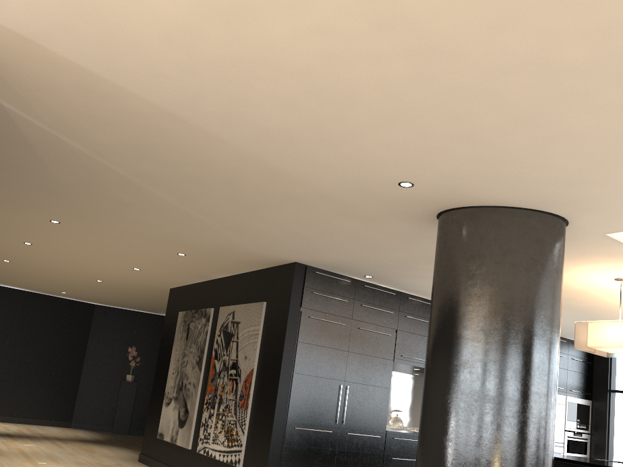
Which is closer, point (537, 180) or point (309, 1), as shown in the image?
point (309, 1)

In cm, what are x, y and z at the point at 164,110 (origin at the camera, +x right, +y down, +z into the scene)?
(-82, -69, 339)

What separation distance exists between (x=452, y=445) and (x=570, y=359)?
6264mm

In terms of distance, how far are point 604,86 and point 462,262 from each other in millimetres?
1730

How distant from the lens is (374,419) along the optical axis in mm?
6834

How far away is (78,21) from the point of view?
105 inches

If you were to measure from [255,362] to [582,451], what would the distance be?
575 cm

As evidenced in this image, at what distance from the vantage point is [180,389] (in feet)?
26.8

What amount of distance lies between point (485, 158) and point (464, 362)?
4.47ft

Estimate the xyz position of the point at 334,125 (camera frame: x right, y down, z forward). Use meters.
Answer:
(0.13, -0.59, 3.30)

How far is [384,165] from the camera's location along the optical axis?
3.73 metres

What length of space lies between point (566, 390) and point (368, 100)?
25.2 feet

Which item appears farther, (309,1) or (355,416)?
(355,416)

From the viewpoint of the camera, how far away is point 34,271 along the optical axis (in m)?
9.72

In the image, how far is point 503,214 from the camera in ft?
13.6

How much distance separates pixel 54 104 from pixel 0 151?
118cm

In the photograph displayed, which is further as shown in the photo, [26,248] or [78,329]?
[78,329]

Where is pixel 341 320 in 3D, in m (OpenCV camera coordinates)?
(0.34, 1.00, 6.78)

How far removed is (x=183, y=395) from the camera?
8026 millimetres

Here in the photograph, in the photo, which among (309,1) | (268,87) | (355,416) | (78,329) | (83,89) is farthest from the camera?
(78,329)

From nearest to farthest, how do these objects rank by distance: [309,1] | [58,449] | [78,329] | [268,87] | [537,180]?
[309,1]
[268,87]
[537,180]
[58,449]
[78,329]

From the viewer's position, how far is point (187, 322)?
8.57 m

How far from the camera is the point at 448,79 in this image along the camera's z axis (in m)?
2.73
